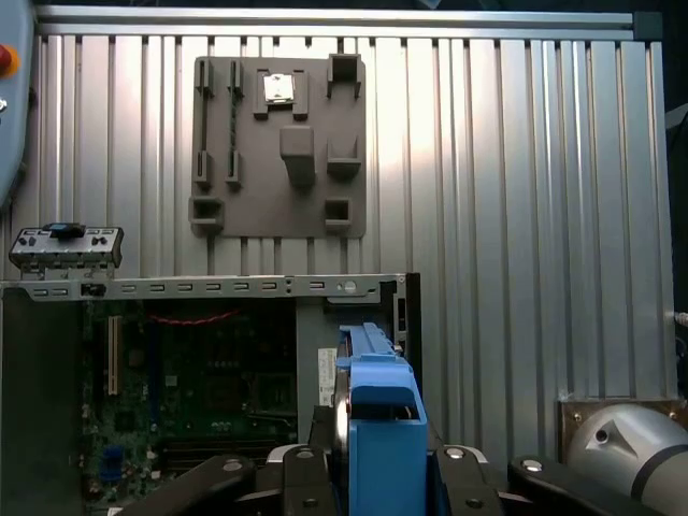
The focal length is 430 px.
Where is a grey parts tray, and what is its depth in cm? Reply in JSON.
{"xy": [277, 171], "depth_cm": 50.8}
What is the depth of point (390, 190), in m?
0.523
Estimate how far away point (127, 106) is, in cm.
51.3
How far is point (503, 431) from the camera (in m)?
0.517
